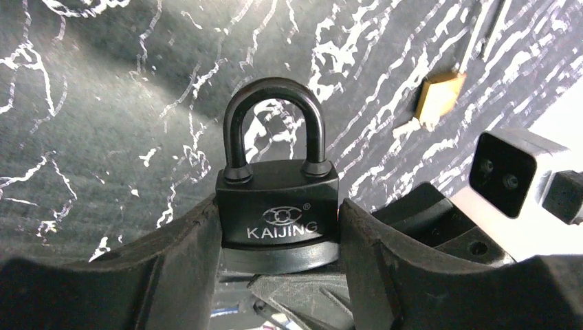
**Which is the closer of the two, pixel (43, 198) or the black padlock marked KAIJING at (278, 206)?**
The black padlock marked KAIJING at (278, 206)

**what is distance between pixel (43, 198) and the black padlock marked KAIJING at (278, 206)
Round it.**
18 centimetres

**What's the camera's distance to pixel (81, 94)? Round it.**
17 centimetres

